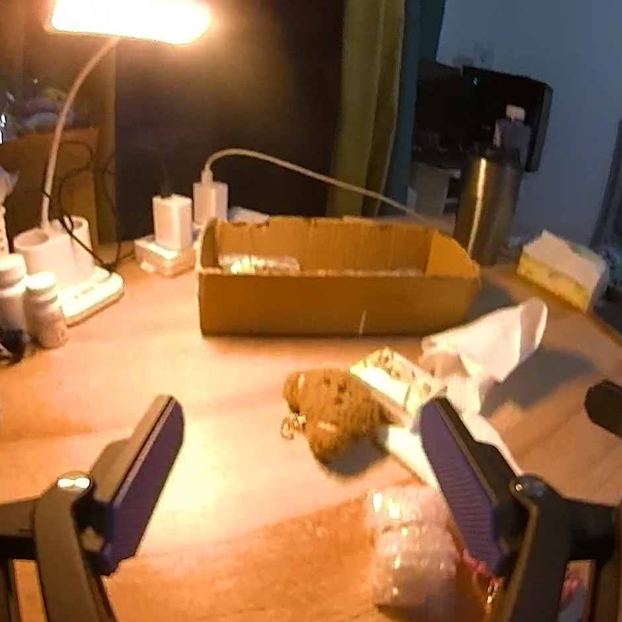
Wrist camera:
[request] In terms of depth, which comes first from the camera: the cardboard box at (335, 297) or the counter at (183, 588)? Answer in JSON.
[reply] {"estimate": "counter"}
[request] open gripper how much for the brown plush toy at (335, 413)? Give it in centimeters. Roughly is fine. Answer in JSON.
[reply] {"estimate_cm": 7}
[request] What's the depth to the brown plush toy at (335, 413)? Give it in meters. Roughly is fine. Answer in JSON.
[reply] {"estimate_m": 0.25}
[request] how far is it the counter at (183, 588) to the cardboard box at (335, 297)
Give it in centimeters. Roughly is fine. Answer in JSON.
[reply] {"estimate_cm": 25}
